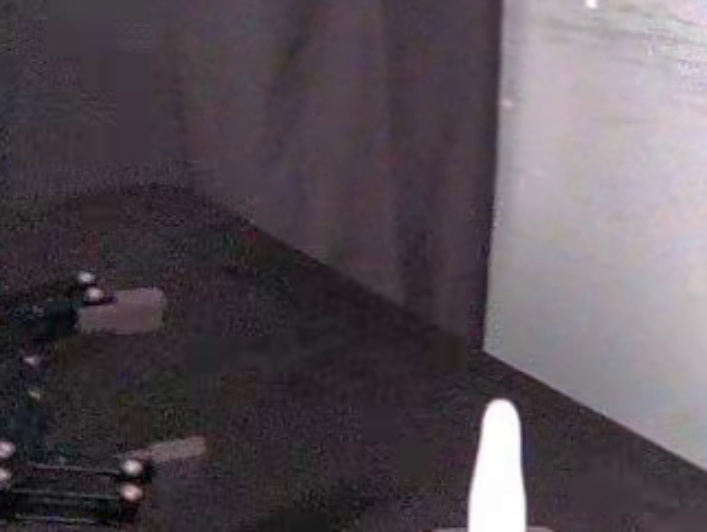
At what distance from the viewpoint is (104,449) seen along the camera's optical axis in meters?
0.49

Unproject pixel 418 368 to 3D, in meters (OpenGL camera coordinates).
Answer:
(0.042, -0.064, -0.548)

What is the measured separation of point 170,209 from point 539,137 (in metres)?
0.37

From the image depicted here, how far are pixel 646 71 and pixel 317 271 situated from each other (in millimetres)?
346

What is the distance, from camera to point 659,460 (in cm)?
46.4

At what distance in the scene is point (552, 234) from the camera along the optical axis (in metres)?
0.88

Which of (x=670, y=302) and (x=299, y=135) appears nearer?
(x=670, y=302)

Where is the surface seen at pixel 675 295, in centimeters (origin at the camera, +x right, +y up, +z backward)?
(30.2, -2.8, -78.9)

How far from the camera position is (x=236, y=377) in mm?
545

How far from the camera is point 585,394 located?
912 mm

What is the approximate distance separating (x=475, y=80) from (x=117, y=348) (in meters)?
0.44

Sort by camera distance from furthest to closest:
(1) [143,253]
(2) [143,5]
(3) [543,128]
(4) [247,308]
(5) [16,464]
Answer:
(3) [543,128] > (2) [143,5] > (1) [143,253] > (4) [247,308] > (5) [16,464]

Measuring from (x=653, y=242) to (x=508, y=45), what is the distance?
0.25m

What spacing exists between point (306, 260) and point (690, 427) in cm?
41.9

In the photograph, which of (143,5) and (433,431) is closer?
(433,431)

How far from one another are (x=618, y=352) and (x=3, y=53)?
0.63 m

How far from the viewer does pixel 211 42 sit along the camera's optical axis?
0.80 m

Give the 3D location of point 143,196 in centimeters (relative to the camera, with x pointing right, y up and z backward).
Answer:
(-19.1, 6.4, -81.2)

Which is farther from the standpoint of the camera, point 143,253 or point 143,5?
point 143,5

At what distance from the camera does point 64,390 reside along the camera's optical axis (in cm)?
53.6

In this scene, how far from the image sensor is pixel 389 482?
0.46 meters

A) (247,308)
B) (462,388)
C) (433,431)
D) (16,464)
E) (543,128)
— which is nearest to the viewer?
(16,464)

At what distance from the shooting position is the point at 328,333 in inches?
23.17
